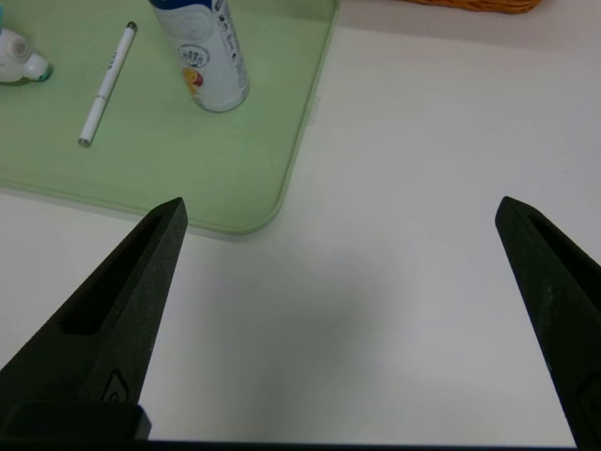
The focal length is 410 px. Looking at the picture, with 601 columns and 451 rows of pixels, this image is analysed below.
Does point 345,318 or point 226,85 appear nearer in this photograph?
point 345,318

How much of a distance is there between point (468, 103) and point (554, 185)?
9.4 centimetres

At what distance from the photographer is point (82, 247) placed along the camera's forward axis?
312 millimetres

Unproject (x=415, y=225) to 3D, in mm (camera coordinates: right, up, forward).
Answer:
(84, 0, 297)

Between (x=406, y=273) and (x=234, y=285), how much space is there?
0.12 meters

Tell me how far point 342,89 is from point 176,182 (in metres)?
0.16

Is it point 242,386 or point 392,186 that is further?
point 392,186

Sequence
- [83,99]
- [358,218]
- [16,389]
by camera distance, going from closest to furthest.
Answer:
1. [16,389]
2. [358,218]
3. [83,99]

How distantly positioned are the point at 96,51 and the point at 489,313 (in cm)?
41.1

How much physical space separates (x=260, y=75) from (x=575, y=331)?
0.33 m

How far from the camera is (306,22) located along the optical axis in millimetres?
382

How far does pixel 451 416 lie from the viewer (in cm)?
24.6

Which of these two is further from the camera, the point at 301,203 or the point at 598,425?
the point at 301,203

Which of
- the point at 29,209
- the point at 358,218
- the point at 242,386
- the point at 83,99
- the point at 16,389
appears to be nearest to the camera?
the point at 16,389

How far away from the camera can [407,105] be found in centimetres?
33.9

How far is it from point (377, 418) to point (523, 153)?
225mm

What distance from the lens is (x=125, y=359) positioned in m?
0.08

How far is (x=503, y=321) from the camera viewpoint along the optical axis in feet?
0.87

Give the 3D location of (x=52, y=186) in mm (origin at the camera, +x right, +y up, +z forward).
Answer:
(-204, 32, 334)

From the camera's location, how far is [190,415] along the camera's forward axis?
0.852ft

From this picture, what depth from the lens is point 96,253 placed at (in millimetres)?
309

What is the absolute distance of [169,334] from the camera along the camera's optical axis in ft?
0.92

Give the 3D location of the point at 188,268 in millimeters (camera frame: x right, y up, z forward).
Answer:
(-82, -32, 299)
